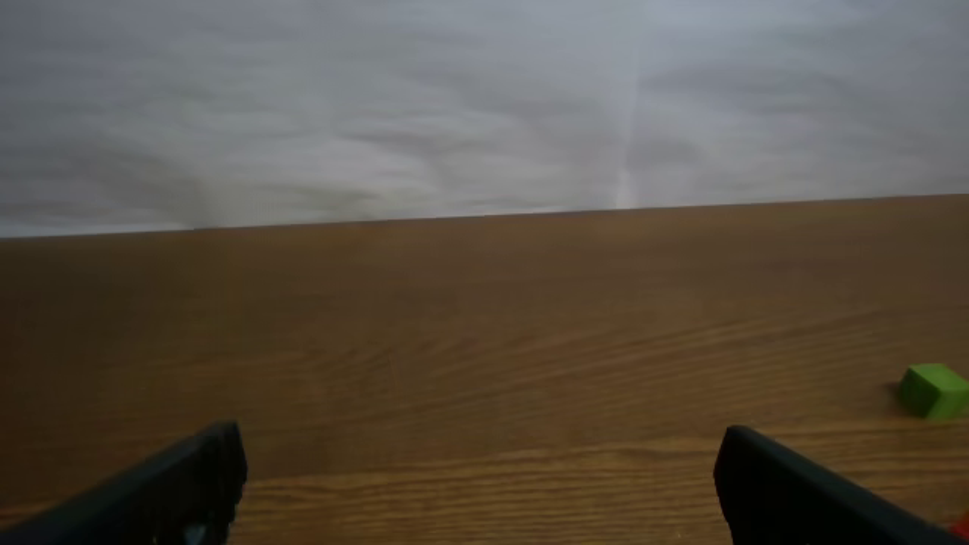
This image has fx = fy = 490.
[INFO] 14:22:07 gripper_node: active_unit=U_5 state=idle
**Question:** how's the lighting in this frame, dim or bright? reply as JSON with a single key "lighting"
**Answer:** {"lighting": "dim"}

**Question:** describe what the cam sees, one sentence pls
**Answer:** Two dark gripper fingers reach in over a brown wood-grain surface with a green cube at the right, a bit of something red in the bottom right corner, and a wrinkled white sheet behind.

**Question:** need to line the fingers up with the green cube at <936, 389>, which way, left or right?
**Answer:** Confirmed: right.

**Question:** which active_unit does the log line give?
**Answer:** U_5

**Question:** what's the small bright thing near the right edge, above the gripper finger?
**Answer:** It's a small green cube.

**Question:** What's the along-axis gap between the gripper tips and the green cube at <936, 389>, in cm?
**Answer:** 20.6 centimetres ahead.

